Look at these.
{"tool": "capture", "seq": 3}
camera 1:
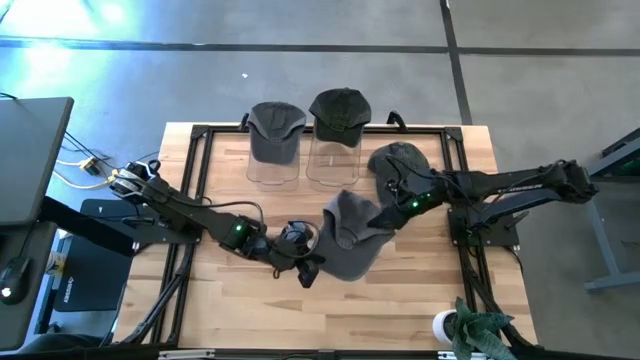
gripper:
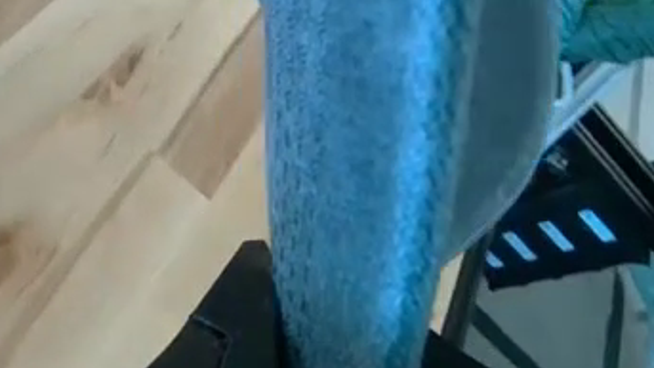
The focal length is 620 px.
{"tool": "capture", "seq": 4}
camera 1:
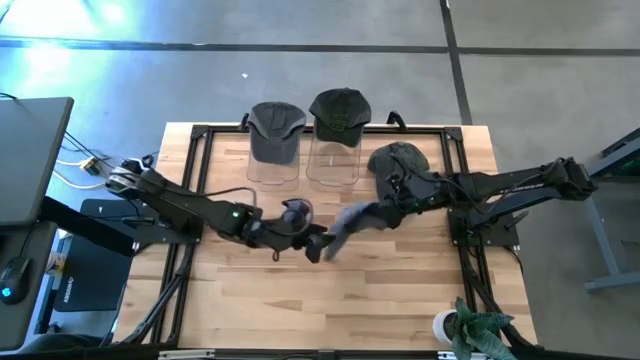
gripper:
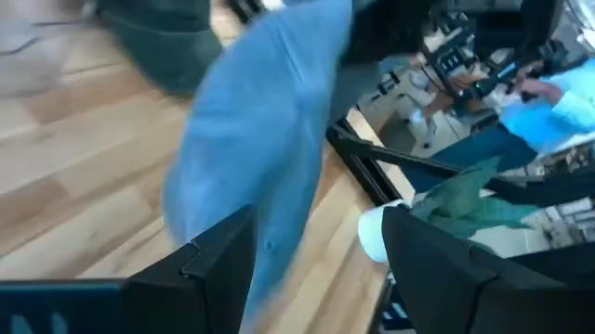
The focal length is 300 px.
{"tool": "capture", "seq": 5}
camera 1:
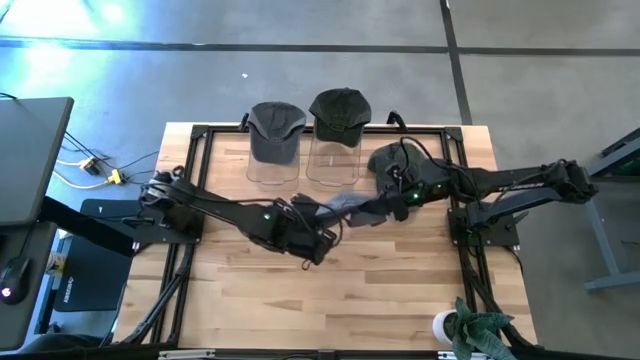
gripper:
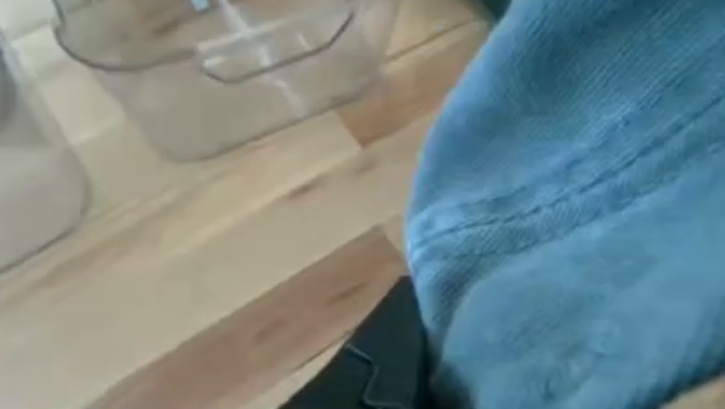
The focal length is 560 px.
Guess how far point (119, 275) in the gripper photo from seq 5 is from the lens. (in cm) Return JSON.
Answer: {"result_cm": 30.8}
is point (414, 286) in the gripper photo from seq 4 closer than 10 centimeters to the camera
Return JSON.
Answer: {"result": true}
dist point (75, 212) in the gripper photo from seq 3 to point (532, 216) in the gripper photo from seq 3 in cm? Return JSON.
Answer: {"result_cm": 53.7}
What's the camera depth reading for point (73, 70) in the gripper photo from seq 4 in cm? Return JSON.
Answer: {"result_cm": 31.8}
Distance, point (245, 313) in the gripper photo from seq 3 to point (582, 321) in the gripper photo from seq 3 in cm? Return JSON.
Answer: {"result_cm": 247.6}
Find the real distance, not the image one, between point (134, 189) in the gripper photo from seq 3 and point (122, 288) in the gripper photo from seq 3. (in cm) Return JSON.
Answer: {"result_cm": 5.2}
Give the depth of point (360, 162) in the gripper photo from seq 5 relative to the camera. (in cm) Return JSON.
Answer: {"result_cm": 33.9}
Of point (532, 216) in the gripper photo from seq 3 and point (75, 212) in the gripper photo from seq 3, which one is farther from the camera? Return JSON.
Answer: {"result": "point (532, 216) in the gripper photo from seq 3"}
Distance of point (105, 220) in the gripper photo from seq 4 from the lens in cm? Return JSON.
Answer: {"result_cm": 28.3}
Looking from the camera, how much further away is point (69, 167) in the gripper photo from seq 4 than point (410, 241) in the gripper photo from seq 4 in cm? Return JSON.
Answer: {"result_cm": 19.6}
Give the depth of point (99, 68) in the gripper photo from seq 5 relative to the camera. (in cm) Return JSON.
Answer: {"result_cm": 35.6}
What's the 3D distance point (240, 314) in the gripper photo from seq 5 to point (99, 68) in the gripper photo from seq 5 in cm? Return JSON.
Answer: {"result_cm": 18.1}
